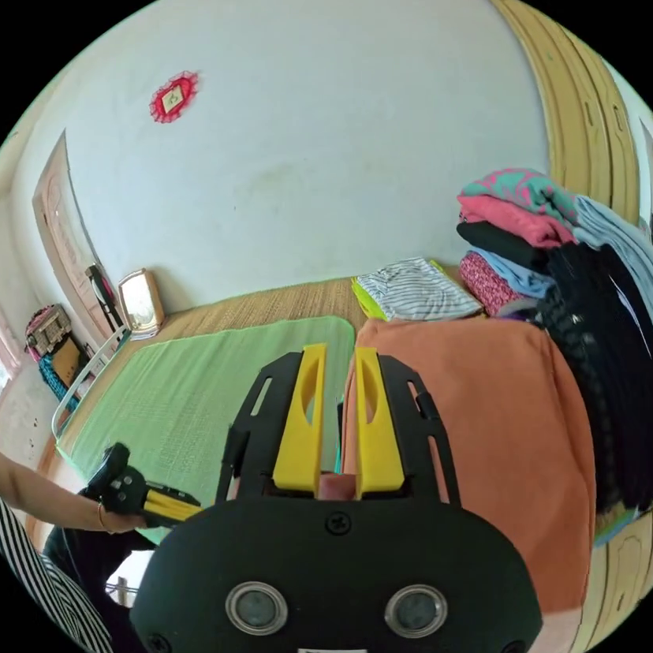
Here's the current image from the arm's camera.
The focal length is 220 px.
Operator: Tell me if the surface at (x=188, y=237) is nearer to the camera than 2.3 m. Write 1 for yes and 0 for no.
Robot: 1
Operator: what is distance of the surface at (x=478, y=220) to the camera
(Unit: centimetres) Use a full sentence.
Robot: From the viewpoint of this photo, the surface at (x=478, y=220) is 57.3 cm away.
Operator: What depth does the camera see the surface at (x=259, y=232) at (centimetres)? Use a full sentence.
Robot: The range from the camera to the surface at (x=259, y=232) is 90.6 cm.
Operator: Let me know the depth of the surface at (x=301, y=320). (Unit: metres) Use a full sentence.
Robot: The surface at (x=301, y=320) is at a depth of 0.787 m.
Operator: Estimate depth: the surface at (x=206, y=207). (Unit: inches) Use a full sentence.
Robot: Looking through the camera, the surface at (x=206, y=207) is about 33.5 in away.
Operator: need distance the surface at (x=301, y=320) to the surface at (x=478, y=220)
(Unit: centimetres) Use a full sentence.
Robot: Between the surface at (x=301, y=320) and the surface at (x=478, y=220), the distance is 69.5 cm.
